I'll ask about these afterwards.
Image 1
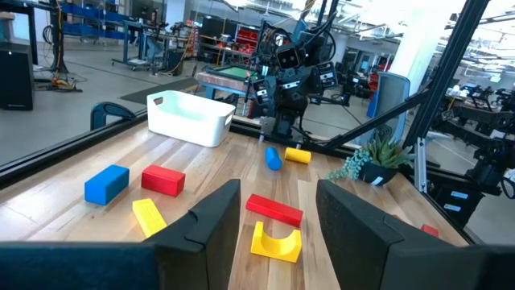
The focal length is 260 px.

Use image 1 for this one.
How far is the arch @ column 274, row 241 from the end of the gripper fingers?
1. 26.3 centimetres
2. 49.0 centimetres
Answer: 1
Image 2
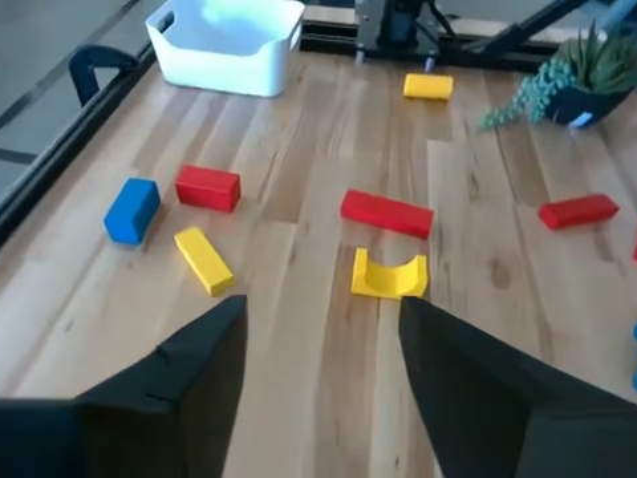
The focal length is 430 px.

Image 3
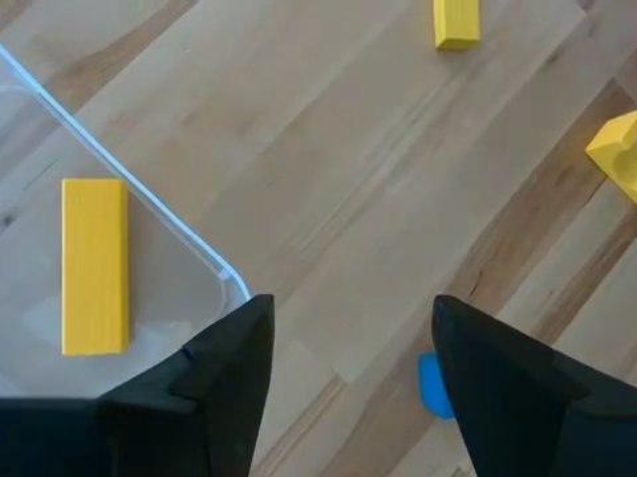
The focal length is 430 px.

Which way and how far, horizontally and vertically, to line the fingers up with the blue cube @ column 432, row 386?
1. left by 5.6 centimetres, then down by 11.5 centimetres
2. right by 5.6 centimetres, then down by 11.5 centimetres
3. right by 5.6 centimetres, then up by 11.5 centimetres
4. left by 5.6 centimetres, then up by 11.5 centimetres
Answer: 2
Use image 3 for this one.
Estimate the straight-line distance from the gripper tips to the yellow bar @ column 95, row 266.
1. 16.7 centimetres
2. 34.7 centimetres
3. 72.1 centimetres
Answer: 1
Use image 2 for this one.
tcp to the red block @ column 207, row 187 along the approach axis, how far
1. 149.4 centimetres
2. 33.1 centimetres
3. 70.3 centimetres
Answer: 2
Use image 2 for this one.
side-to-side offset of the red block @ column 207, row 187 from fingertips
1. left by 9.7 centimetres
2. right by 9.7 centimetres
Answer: 1
